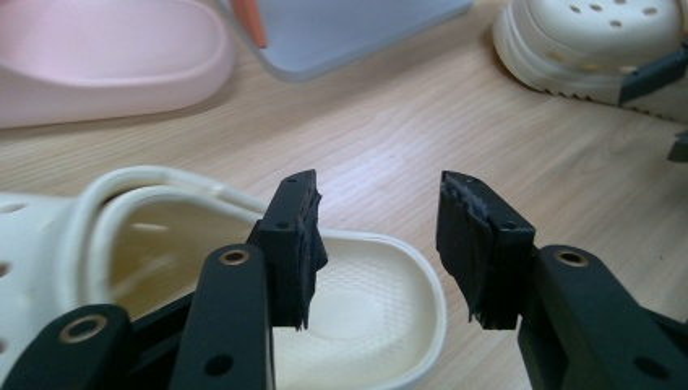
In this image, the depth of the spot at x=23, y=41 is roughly 202 millimetres.
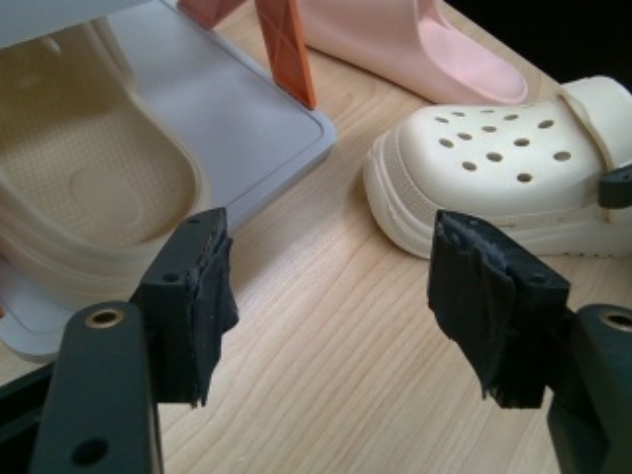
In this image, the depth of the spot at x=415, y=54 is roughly 366 millimetres.
